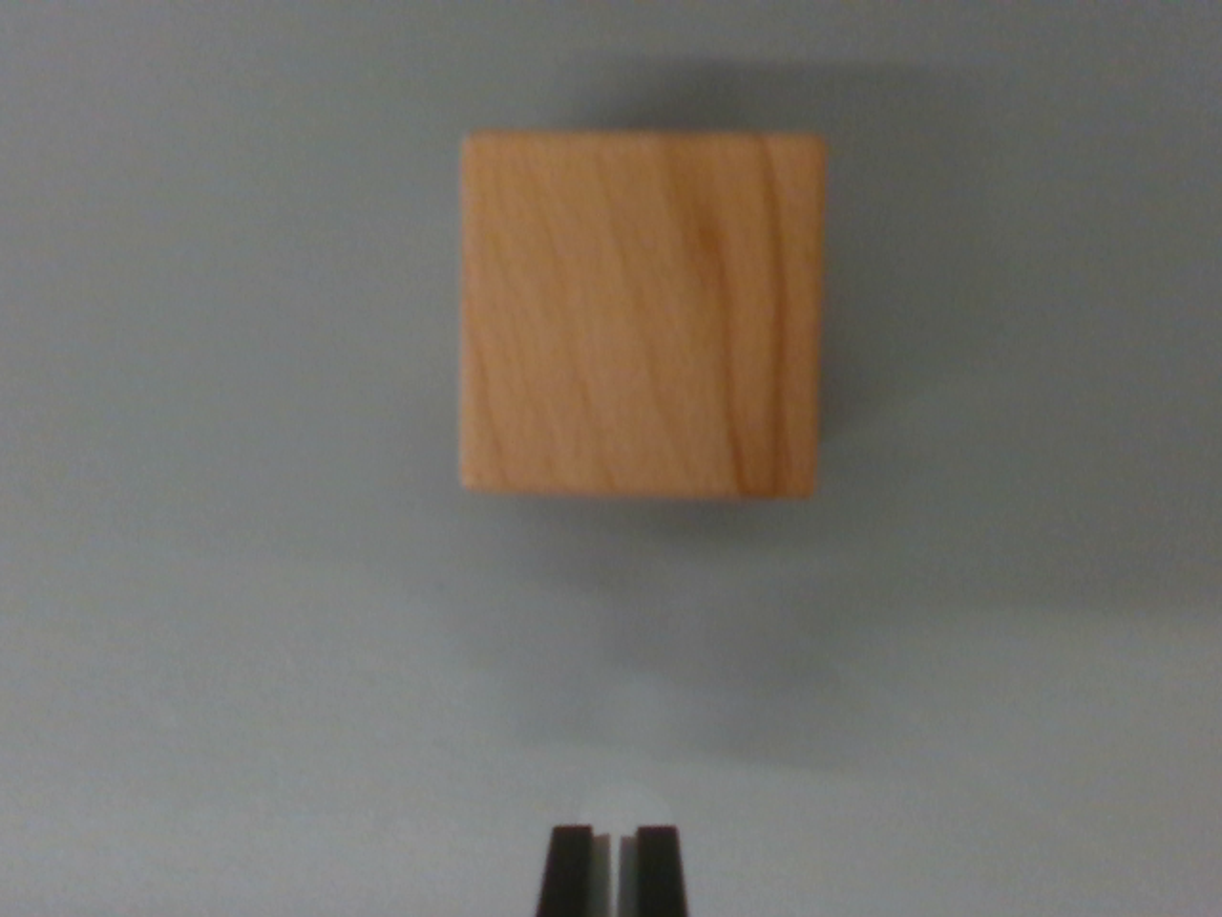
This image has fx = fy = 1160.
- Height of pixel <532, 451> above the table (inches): 1.7
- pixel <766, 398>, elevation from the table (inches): 1.7
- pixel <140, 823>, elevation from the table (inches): 0.0
